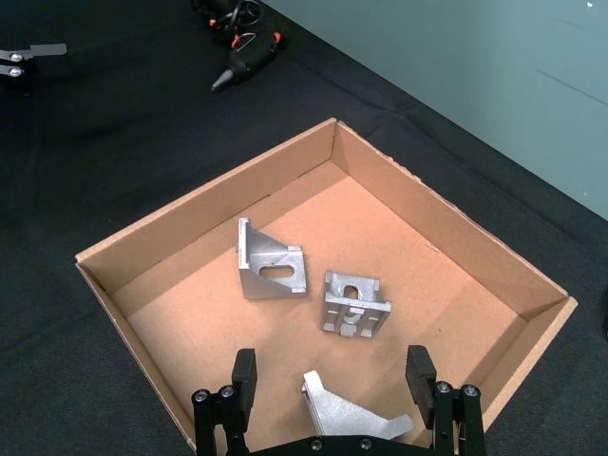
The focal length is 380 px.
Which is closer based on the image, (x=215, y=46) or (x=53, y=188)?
(x=53, y=188)

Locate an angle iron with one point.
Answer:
(353, 416)

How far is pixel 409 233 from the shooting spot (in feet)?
0.922

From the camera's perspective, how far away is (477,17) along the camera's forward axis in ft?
1.805

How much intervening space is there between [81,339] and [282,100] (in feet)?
0.863

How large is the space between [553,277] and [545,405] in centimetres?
9.5

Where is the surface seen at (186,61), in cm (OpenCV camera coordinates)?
(-12.1, -17.4, 38.5)

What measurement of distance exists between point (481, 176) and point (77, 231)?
1.056 ft

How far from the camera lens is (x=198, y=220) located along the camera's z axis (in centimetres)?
25.1

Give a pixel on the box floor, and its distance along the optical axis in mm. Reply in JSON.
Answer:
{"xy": [211, 293], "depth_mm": 240}

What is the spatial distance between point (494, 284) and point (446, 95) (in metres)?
0.504

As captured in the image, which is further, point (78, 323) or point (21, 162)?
point (21, 162)

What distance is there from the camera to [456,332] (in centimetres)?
23.9

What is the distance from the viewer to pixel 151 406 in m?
0.199

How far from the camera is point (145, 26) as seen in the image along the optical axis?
417 millimetres

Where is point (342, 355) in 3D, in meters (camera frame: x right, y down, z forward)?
(0.023, 0.076, 0.224)

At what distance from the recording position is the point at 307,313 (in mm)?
238

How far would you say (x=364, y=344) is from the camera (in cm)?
22.9

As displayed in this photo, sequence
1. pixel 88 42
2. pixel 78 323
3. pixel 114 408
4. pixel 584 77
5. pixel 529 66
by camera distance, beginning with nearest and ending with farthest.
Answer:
pixel 114 408 → pixel 78 323 → pixel 88 42 → pixel 584 77 → pixel 529 66
